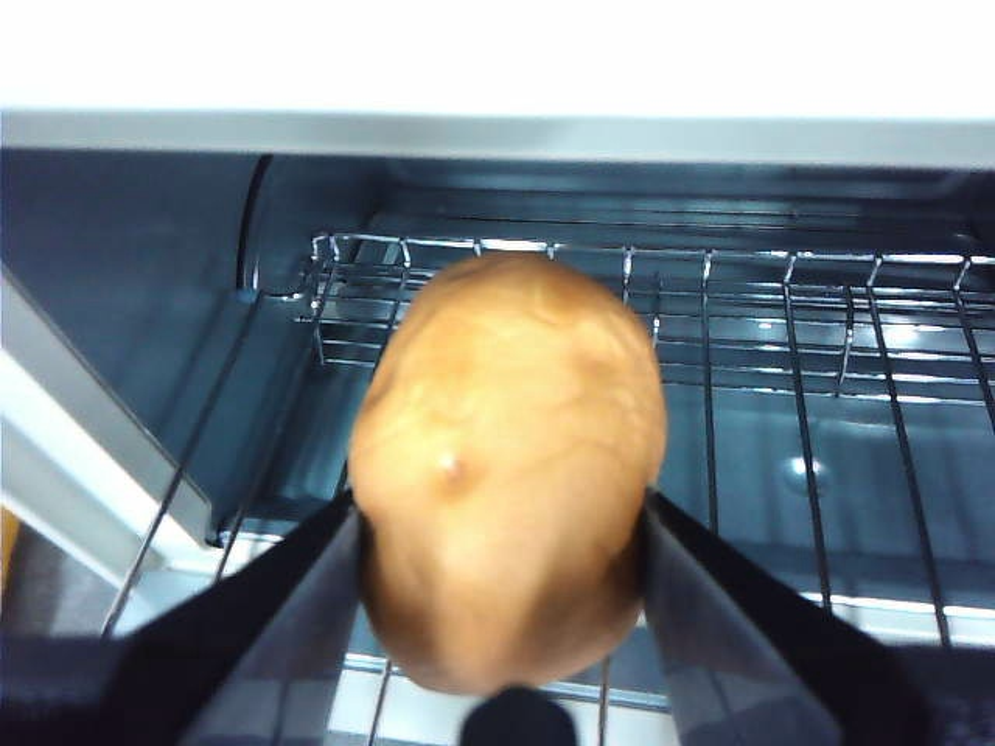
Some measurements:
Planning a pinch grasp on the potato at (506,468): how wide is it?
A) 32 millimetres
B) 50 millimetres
B) 50 millimetres
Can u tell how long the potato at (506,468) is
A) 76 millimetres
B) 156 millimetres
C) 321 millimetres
A) 76 millimetres
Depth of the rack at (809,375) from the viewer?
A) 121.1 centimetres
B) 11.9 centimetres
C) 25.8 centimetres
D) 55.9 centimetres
C) 25.8 centimetres
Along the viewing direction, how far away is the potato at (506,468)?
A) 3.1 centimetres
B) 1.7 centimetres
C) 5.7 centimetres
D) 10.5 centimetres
D) 10.5 centimetres
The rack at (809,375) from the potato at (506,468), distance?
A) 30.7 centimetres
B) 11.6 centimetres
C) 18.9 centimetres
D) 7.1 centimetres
C) 18.9 centimetres
